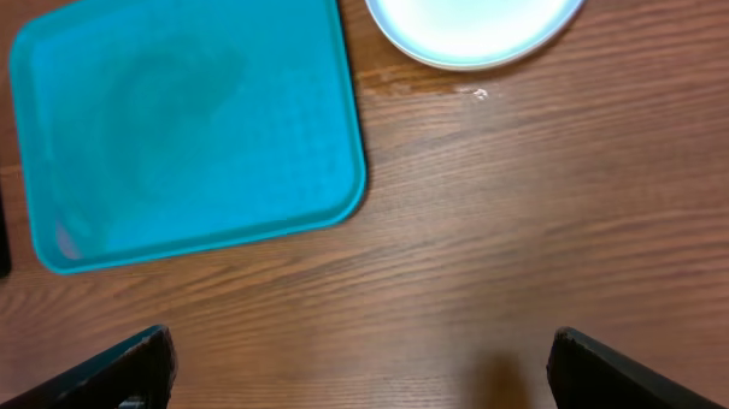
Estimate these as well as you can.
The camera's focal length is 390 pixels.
What's the z-distance of the surface at (99, 306) from the camera? About 43.7 centimeters.
Which is the closer of the two, the surface at (359, 212) or the surface at (115, 77)? The surface at (359, 212).
The surface at (495, 366) is how far from the camera? About 32.4 centimeters.
Tell me the distance from the viewpoint to the surface at (706, 318). About 28.6 centimeters.
